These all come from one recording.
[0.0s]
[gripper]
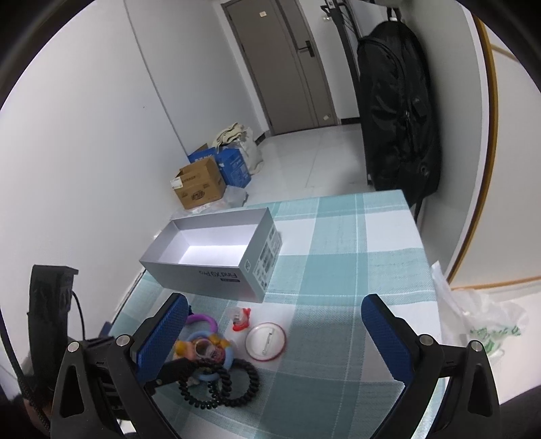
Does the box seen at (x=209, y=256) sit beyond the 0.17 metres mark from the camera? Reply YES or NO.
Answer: YES.
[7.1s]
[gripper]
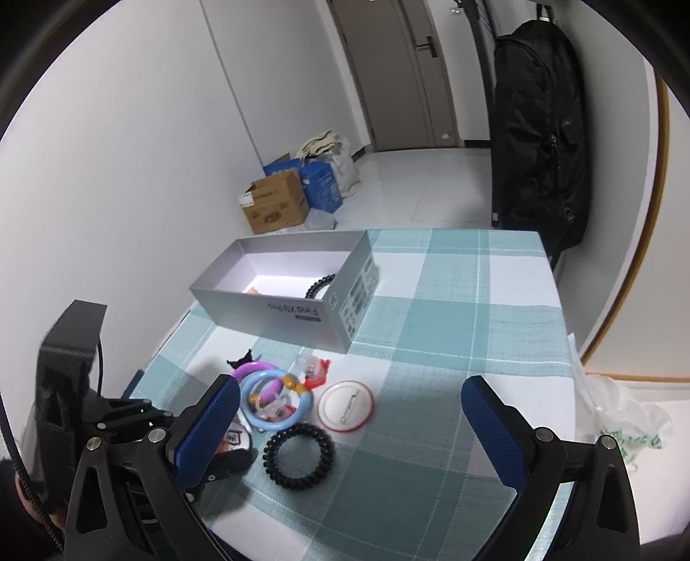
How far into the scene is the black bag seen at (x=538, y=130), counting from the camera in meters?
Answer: 0.251 metres.
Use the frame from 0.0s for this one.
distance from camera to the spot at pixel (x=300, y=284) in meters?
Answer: 0.226 metres.
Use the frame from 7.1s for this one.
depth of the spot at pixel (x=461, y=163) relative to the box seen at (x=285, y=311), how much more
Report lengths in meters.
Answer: 1.439 metres.
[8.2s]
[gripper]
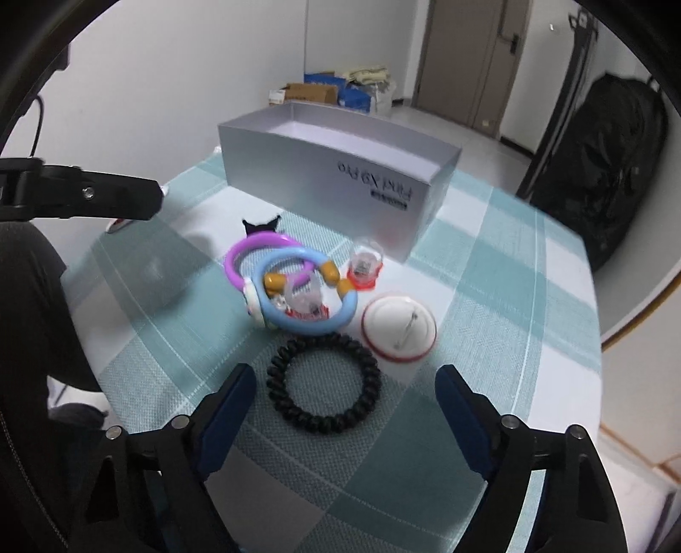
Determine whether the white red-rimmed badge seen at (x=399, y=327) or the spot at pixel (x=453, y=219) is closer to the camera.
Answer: The white red-rimmed badge seen at (x=399, y=327).
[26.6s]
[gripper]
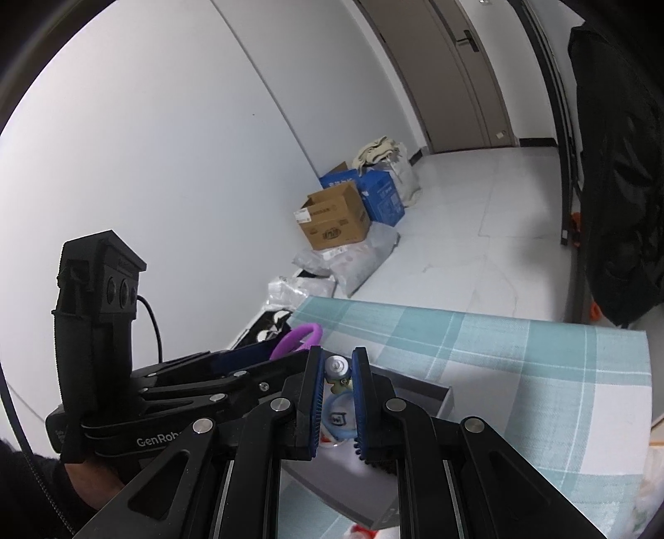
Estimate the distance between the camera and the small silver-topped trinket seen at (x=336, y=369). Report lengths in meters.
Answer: 0.116 metres.
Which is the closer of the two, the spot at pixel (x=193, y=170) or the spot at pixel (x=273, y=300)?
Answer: The spot at pixel (x=193, y=170).
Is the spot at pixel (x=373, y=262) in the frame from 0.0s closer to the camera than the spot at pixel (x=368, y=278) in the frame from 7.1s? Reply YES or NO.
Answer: YES.
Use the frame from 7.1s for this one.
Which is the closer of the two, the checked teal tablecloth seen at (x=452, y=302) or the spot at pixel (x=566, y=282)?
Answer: The checked teal tablecloth seen at (x=452, y=302).
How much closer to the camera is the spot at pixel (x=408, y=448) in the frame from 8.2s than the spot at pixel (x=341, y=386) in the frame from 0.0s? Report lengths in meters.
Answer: 0.027 metres.
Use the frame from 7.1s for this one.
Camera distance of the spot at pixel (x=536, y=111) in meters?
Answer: 0.232 metres.
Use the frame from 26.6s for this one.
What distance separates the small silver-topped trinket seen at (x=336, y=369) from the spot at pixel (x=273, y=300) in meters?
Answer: 1.004 metres.
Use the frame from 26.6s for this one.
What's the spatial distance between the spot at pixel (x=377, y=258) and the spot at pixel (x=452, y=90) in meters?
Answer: 1.769 metres.
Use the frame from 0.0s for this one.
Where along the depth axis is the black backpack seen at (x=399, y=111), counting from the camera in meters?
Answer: 0.289 metres.
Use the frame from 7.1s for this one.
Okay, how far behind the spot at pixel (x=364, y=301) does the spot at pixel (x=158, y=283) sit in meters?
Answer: 0.599 metres.
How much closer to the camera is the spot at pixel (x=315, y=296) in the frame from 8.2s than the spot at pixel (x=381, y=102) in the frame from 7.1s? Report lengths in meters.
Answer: 1.786 metres.
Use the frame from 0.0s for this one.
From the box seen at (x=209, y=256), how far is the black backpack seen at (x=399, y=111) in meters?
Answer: 0.425 metres.
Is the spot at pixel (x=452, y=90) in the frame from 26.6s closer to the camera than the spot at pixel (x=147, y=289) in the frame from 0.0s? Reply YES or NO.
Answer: NO.
